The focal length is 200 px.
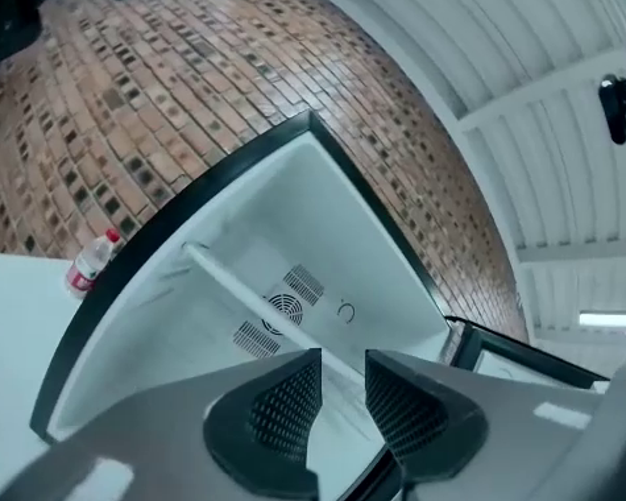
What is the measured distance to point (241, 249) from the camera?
35.1cm

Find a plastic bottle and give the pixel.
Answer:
(92, 260)

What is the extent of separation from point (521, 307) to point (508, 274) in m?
0.65

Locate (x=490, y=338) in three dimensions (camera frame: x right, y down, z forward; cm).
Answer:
(27.3, 13.8, 21.9)

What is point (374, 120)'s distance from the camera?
2.460 feet

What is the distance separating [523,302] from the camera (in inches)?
53.70

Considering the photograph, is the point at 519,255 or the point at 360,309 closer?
the point at 360,309

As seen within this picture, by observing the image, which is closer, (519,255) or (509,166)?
(509,166)

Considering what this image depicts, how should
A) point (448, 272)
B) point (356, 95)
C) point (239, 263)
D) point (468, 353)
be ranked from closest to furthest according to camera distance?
point (468, 353)
point (239, 263)
point (356, 95)
point (448, 272)

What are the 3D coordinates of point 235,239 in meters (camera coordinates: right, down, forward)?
(-0.138, -0.020, 0.347)

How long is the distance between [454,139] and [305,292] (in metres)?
1.37

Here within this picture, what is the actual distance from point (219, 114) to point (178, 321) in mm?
583

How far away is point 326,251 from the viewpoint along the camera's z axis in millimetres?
336

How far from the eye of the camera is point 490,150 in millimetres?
1131

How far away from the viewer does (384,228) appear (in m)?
0.22

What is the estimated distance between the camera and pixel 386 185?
2.424 ft

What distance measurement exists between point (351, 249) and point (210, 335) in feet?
0.93

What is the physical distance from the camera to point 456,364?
0.23 meters
